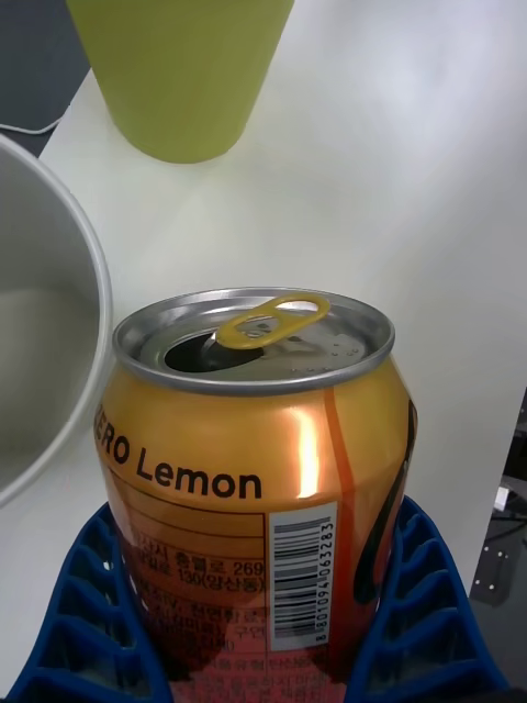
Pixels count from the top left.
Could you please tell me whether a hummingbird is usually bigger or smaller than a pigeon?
A hummingbird is usually much smaller than a pigeon.

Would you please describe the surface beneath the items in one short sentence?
It is a smooth, white surface.

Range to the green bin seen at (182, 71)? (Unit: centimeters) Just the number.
32.3

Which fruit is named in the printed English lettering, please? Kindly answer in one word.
Lemon

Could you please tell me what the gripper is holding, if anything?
An opened drink can

